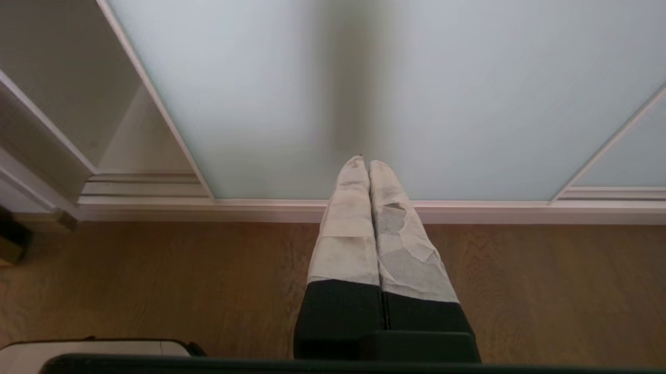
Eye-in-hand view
**Find how much deeper the spot at pixel x=135, y=81 is than the spot at pixel x=307, y=96 in this image. Report lengths in inches. Return JSON.**
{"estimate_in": 18}

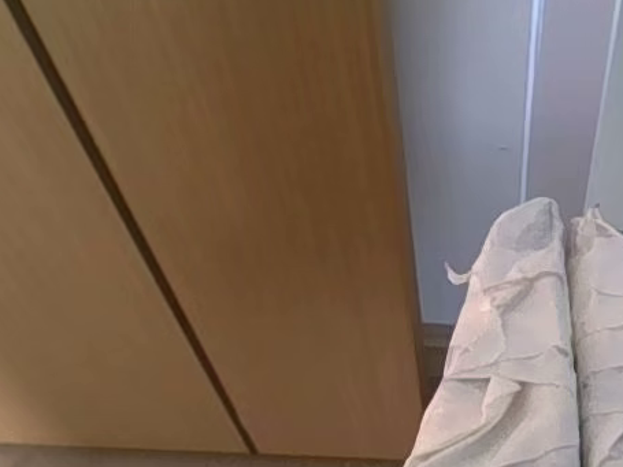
**Find how much deeper the spot at pixel x=4, y=243 is than the spot at pixel x=241, y=13 in this image. Report lengths in inches. Return JSON.**
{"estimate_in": 7}

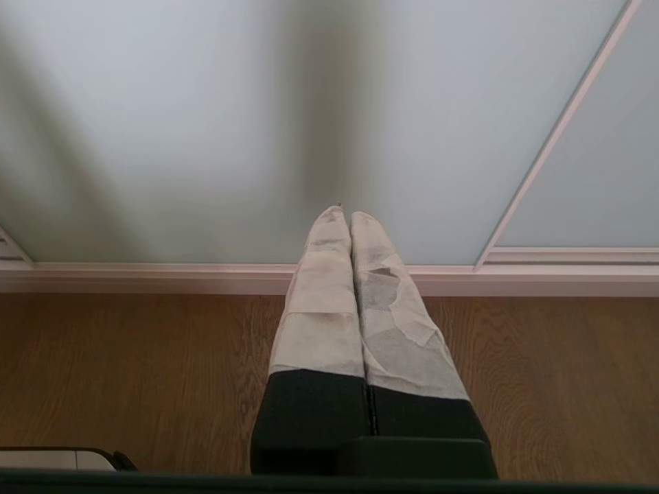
**Find how much deeper the brown wood-grain floor at x=70, y=378 is than the spot at pixel x=535, y=21 in this image. Report lengths in inches. Return JSON.**
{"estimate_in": 12}

